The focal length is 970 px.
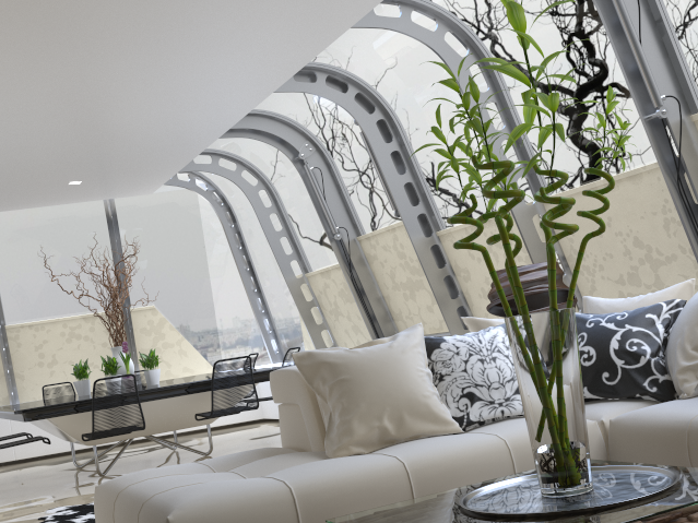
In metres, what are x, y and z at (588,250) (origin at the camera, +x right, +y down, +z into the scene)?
(1.70, -0.08, 6.88)

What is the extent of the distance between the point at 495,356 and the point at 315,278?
6926 millimetres

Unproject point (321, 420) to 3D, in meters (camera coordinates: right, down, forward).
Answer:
(-0.12, 0.71, 4.30)

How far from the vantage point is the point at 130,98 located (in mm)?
7156

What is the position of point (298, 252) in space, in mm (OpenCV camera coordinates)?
(-582, -99, 11290)

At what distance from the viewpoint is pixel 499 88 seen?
7.09 meters

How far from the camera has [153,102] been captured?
7332 millimetres

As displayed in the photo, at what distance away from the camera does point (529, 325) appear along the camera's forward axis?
2.68 metres

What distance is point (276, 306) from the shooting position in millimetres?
12632

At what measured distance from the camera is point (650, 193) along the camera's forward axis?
6154 mm

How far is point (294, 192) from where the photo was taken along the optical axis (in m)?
10.8

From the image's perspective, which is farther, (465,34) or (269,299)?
(269,299)

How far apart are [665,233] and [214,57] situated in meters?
3.15

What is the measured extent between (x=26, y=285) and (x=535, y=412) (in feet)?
34.8

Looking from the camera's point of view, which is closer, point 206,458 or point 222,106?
point 222,106

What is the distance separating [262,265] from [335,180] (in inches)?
117

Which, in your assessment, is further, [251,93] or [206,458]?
[206,458]

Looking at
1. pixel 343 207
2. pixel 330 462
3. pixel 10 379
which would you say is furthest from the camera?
pixel 10 379

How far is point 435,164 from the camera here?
822 cm

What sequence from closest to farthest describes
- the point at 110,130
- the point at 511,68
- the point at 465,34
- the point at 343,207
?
1. the point at 511,68
2. the point at 465,34
3. the point at 110,130
4. the point at 343,207

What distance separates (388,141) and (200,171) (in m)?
4.04

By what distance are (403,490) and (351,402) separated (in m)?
0.56

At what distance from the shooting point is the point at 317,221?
10.6 meters
